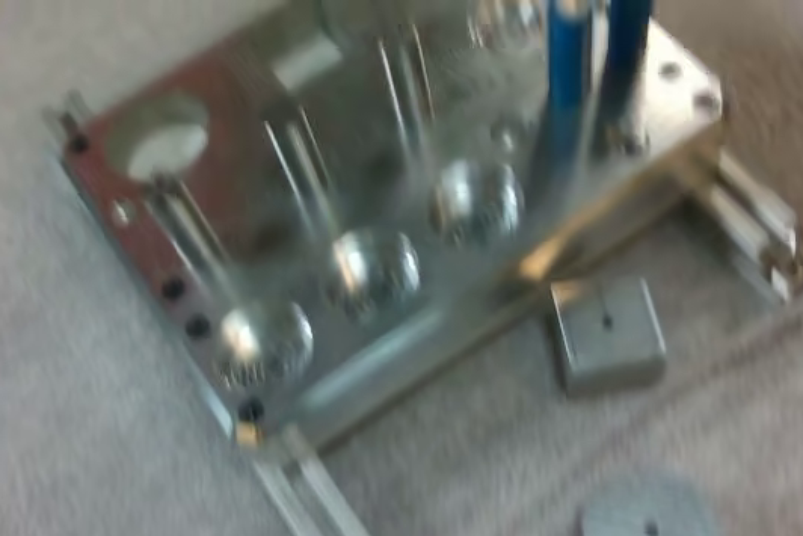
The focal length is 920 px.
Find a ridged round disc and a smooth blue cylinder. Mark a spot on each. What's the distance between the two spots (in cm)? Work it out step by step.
Ridged round disc: pixel (651, 532), depth ≈ 34.3 cm
Smooth blue cylinder: pixel (569, 26), depth ≈ 35.2 cm
Difference across the image ≈ 19.3 cm
Depth difference = 35.2 - 34.3 = 0.9 cm
Total distance = √(difference across the image² + depth difference²) = √(19.3² + 0.9²) = 19.3 cm
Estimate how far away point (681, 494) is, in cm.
34.7
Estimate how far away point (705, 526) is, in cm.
34.0
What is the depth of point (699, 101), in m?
0.381
